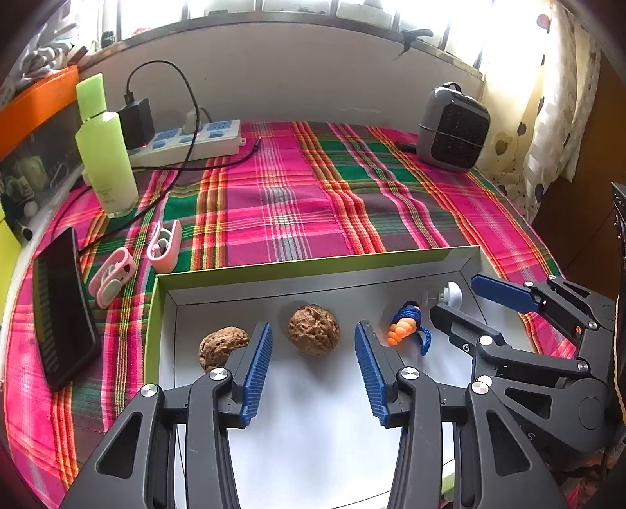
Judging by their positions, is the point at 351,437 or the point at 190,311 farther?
the point at 190,311

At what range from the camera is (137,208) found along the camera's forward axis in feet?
0.66

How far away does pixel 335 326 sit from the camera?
13.3cm

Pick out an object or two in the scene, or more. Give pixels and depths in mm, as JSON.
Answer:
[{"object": "shallow box", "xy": [313, 270], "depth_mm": 144}, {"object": "pink clips", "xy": [125, 268], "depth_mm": 150}, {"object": "brown walnut", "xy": [313, 329], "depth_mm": 124}]

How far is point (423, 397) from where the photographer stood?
0.206 feet

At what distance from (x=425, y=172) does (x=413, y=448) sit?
346 mm

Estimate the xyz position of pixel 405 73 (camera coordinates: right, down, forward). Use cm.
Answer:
(20.1, -41.9, 36.9)

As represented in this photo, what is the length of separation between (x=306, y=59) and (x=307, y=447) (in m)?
0.53

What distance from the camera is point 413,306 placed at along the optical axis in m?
0.15

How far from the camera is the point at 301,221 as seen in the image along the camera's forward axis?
0.680 ft

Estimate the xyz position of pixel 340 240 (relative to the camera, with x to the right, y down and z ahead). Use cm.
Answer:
(2.3, -2.2, 19.8)

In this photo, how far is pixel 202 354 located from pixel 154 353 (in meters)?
0.03

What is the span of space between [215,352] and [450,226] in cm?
25.1

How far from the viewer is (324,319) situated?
12.8 centimetres

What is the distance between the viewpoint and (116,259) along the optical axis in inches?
5.72

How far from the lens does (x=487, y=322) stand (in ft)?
0.52

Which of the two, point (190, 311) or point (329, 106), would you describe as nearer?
point (190, 311)

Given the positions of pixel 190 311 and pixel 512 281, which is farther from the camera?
pixel 512 281
